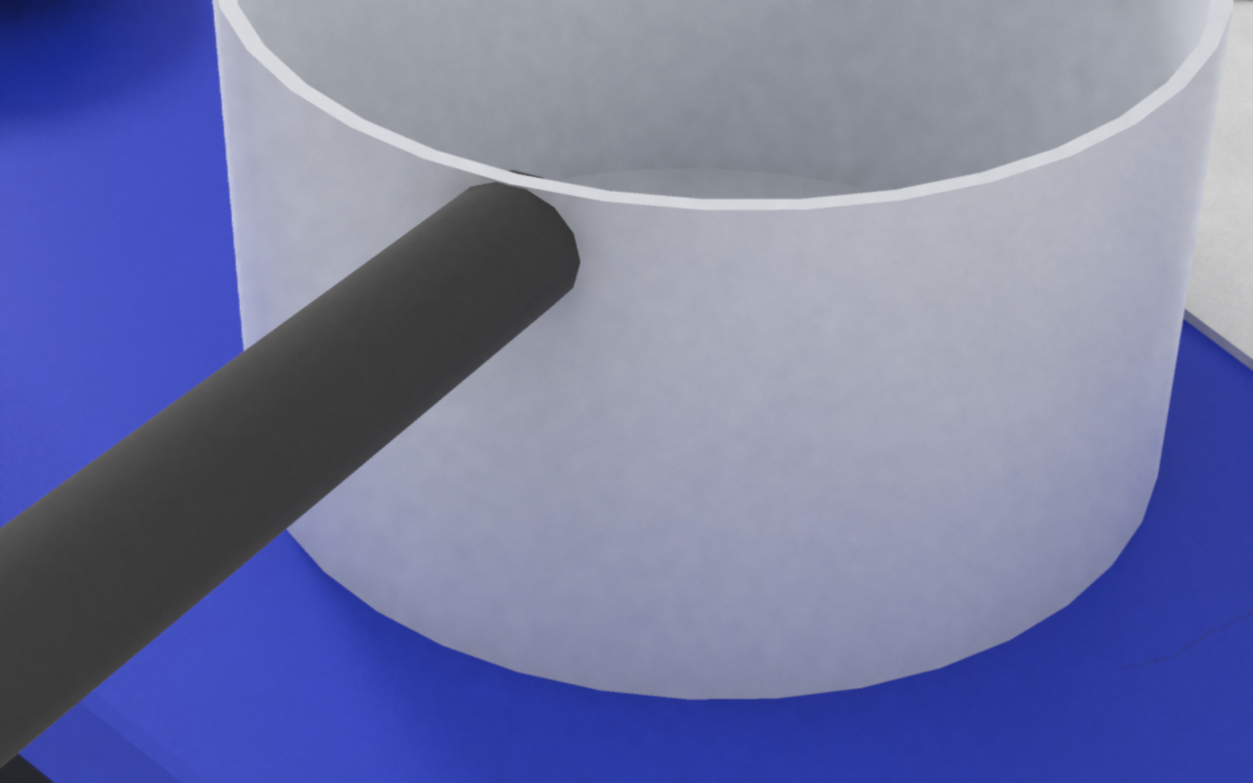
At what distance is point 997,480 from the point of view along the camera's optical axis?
1.824ft

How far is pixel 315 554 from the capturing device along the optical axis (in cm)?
59.3

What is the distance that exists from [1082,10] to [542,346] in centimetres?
15.6

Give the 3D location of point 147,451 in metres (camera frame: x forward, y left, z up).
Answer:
(0.424, 0.058, -0.007)

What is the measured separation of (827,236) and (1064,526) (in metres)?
0.087

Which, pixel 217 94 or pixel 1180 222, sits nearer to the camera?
pixel 1180 222

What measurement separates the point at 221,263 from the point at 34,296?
0.120 feet

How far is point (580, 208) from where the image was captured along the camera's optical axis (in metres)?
0.514

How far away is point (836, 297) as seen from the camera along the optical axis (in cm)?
52.1

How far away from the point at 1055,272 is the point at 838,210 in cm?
4.4

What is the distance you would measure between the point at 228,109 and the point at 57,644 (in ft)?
0.637

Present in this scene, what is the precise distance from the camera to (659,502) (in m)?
0.543

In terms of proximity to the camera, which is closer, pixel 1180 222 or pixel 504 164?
pixel 1180 222

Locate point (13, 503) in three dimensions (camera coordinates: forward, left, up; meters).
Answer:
(0.607, 0.107, -0.020)

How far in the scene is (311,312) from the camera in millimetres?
468

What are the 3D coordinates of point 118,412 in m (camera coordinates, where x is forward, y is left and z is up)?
(0.630, 0.092, -0.004)

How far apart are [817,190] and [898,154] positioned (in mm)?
18

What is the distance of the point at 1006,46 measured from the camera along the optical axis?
2.151 feet

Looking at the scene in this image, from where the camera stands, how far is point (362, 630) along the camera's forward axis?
1.900 ft

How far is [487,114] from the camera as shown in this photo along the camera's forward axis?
677 millimetres

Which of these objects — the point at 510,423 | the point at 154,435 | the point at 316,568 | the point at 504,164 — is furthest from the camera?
the point at 504,164

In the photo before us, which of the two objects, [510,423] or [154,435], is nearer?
[154,435]

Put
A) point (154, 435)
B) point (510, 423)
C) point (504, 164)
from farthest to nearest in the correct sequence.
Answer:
point (504, 164), point (510, 423), point (154, 435)
